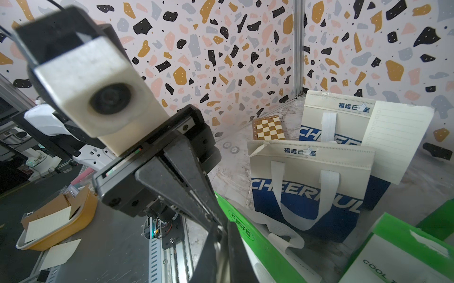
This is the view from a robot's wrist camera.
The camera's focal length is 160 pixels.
1. Counting everything to the gripper's right as seen by the camera, is the cream ruled takeout receipt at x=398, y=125 one of the things counted?
yes
2. If the gripper swept sideways toward the cream ruled takeout receipt, which of its sides, left or right, would the gripper reach first, as seen from the camera?
left
